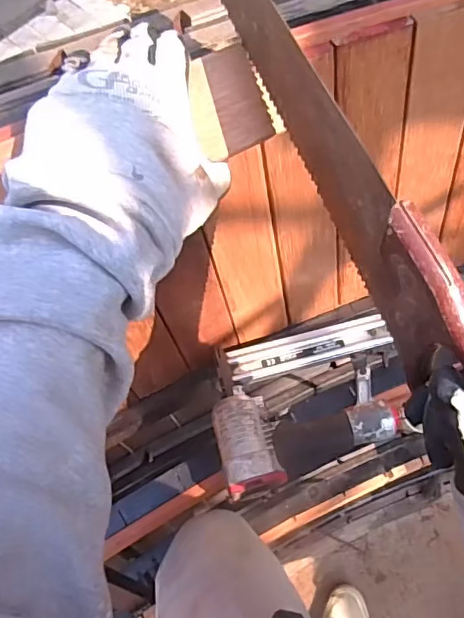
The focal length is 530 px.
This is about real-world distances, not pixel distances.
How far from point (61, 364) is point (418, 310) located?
191mm

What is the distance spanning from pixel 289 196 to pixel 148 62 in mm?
183

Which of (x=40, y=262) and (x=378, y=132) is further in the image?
(x=378, y=132)

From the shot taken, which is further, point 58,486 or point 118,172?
point 118,172

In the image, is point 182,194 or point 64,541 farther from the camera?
point 182,194

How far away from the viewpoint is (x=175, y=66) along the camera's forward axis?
35.8 cm

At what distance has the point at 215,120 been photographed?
37.6 cm

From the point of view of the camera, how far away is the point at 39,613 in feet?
0.85

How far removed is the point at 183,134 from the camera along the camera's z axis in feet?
1.12

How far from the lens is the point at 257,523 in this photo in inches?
32.14

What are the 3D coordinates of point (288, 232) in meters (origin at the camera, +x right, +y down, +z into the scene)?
(0.059, -0.076, 0.531)

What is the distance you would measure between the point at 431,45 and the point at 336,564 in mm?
1161

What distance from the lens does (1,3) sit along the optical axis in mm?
2221

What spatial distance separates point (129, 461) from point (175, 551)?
15.2cm

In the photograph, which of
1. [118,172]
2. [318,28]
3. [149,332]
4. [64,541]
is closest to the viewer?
[64,541]

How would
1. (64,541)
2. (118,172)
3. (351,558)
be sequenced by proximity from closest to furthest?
1. (64,541)
2. (118,172)
3. (351,558)

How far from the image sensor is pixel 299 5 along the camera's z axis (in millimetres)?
419

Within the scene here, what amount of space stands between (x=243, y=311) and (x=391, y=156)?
22.8 cm

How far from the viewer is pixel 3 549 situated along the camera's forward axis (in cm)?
24.1

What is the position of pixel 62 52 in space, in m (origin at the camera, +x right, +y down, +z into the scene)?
(-0.119, -0.185, 0.418)

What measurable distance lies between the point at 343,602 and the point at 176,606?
2.350ft

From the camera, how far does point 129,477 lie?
79.9cm

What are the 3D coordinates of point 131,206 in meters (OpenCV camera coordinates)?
(-0.052, -0.054, 0.300)
